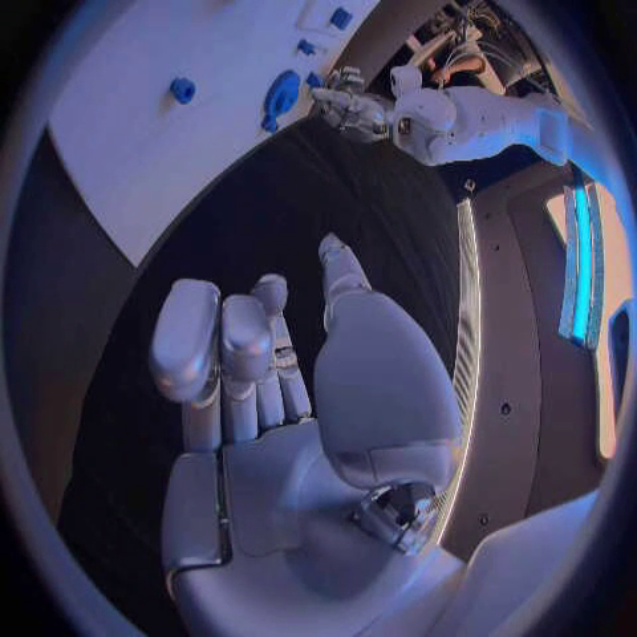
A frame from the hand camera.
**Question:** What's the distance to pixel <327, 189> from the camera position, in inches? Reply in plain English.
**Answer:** The estimated depth of pixel <327, 189> from the camera is 28.1 in.

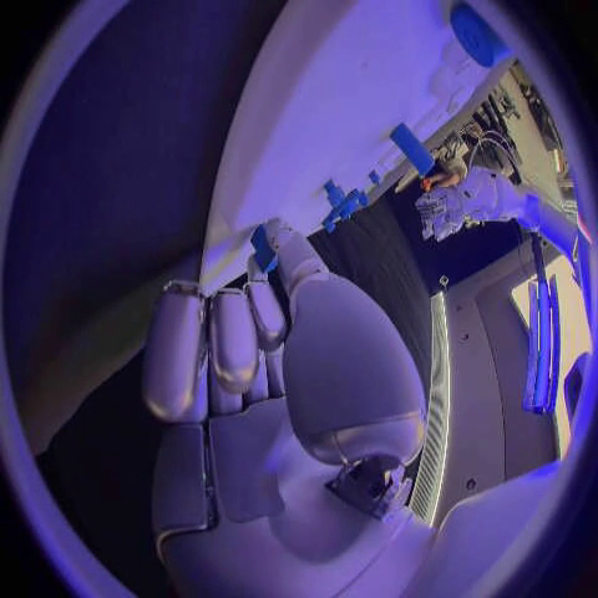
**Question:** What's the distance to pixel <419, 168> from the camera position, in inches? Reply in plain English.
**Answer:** The estimated depth of pixel <419, 168> from the camera is 4.1 in.

